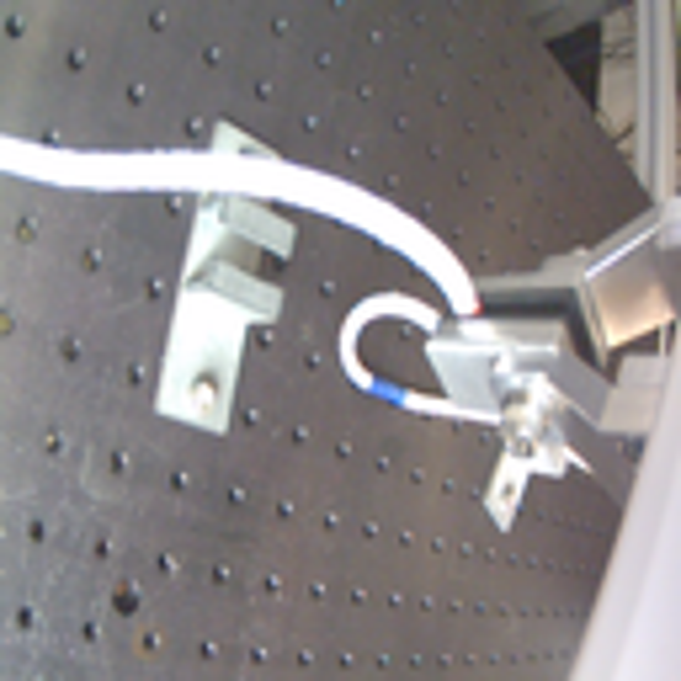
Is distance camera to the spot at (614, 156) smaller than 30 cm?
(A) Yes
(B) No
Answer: B
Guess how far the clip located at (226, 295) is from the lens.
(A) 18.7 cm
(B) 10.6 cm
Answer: A
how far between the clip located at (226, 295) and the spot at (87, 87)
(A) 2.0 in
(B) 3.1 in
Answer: B
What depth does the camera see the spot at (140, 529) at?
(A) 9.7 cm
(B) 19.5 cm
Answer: B
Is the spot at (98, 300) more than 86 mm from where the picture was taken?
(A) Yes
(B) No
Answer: A
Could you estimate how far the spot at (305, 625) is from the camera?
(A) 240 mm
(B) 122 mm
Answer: A
